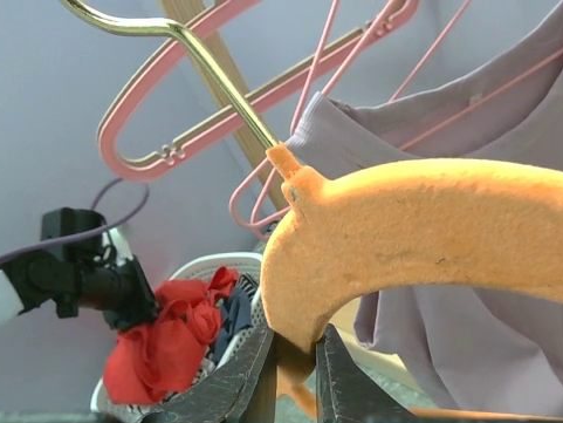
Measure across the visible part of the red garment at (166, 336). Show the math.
Actual size ≈ 22.5 cm
Endpoints: (131, 403), (196, 280)
Size in the image = √((196 - 131)² + (403 - 280)²) = 139 px
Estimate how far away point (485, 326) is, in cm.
41.9
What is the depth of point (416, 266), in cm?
9.2
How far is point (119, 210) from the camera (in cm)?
80.8
